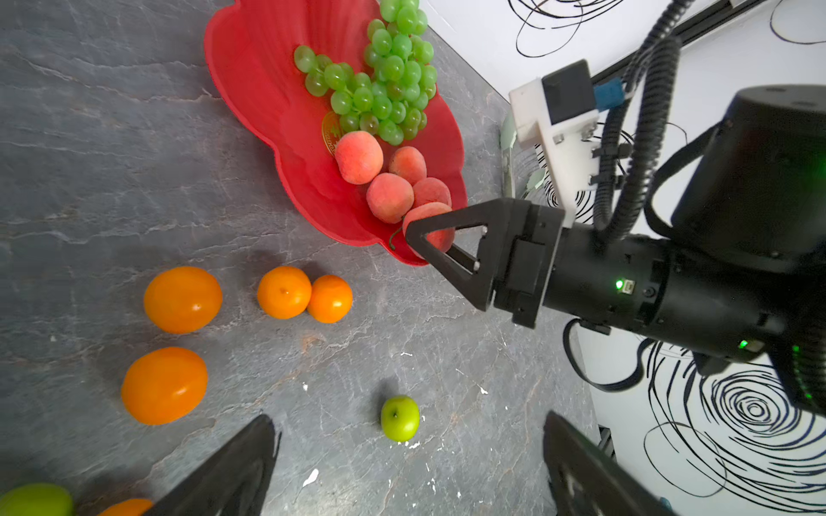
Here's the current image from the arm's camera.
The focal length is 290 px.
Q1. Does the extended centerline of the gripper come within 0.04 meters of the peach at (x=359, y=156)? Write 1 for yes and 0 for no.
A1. 0

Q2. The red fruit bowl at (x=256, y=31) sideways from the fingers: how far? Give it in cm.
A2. It's 10.8 centimeters to the left.

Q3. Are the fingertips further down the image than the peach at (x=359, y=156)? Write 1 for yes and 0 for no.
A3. 1.

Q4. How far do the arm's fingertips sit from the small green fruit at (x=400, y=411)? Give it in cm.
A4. The small green fruit at (x=400, y=411) is 14.4 centimeters away.

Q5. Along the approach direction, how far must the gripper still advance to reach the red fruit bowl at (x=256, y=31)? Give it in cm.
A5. About 18.8 centimeters.

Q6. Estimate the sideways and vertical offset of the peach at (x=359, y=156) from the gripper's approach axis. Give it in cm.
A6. The in-plane displacement from the gripper axis to the peach at (x=359, y=156) amounts to 4.1 centimeters to the left and 5.2 centimeters up.

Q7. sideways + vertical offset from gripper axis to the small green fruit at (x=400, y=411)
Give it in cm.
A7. Aligning the claw with the small green fruit at (x=400, y=411) in the tool frame takes 0.7 centimeters to the left and 11.3 centimeters down.

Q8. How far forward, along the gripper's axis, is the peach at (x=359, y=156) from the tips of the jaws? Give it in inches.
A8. 7.4 inches in the pointing direction.

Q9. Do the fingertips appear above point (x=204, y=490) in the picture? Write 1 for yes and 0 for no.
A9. 1.

